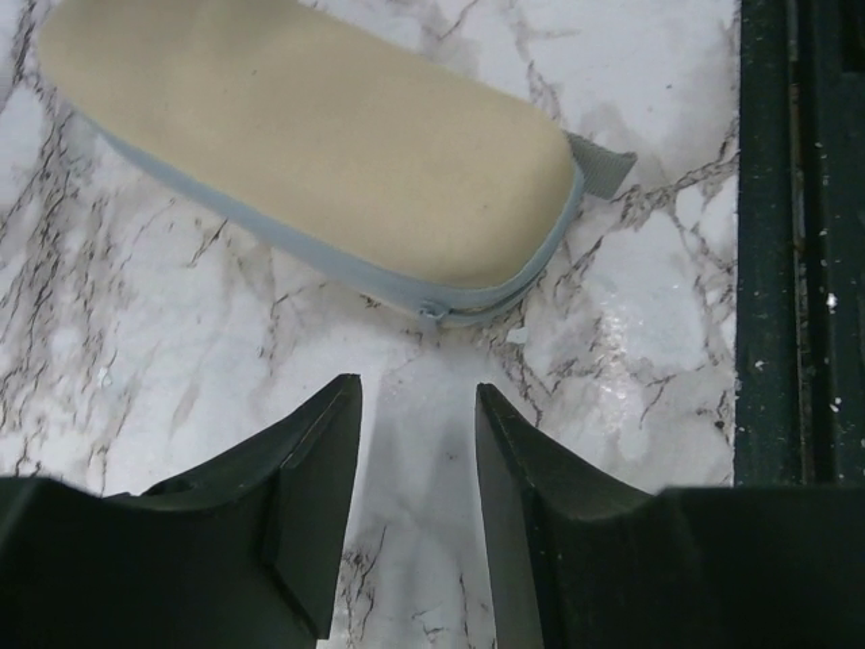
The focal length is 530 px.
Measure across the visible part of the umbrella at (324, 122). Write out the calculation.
Actual size ≈ 7.0 cm
Edge pixels: (271, 243), (365, 31)
Size in pixels = √((365 - 271)² + (243 - 31)²) = 232 px
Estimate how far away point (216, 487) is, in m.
0.07
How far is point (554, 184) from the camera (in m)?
0.15
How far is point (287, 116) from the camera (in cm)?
14.8
